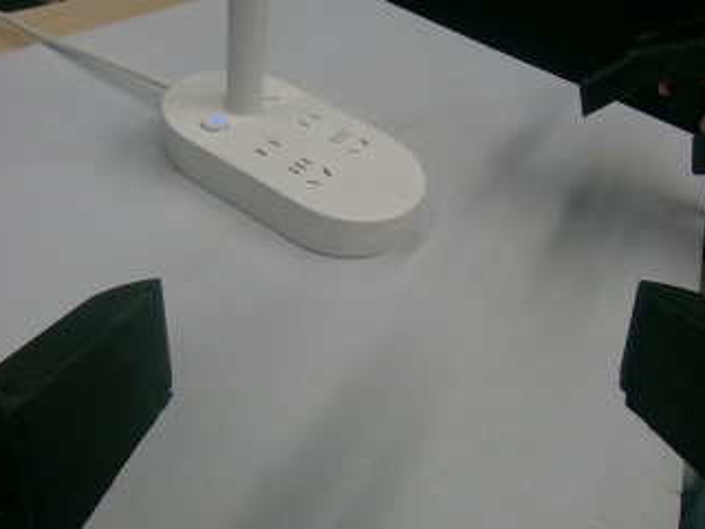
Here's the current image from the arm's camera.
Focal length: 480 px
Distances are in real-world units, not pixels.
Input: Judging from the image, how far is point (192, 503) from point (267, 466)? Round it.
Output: About 3cm, straight-line.
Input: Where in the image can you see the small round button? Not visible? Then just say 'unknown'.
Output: (210, 122)
